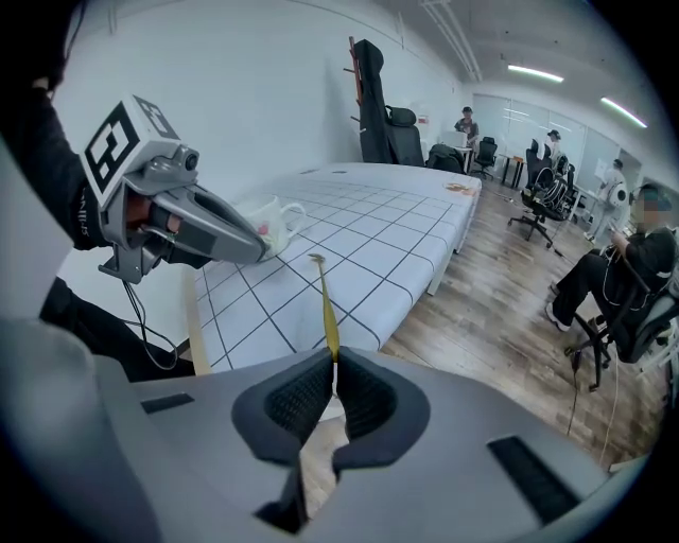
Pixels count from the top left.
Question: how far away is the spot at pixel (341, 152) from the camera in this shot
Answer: Estimated at 1142 millimetres.

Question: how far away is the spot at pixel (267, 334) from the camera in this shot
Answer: Estimated at 163 millimetres.

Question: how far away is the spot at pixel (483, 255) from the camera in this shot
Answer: Estimated at 1194 millimetres.

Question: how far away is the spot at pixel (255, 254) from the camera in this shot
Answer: Estimated at 142 millimetres.

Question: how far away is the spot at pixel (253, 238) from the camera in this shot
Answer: Estimated at 144 millimetres.

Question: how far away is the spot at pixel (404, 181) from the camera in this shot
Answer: Estimated at 496 millimetres.

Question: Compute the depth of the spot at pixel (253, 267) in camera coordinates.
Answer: The spot at pixel (253, 267) sits about 257 millimetres away.

